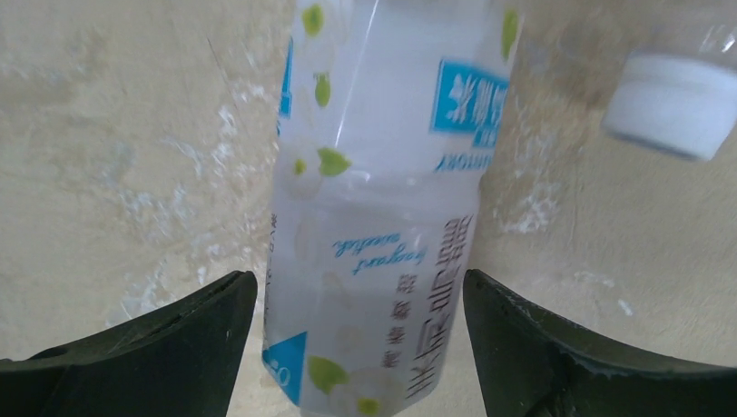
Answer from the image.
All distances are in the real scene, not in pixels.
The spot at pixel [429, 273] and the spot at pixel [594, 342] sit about 3.9 cm from each other.
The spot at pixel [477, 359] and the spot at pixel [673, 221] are 9.8 cm apart.
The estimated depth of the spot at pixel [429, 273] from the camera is 9.9 cm.
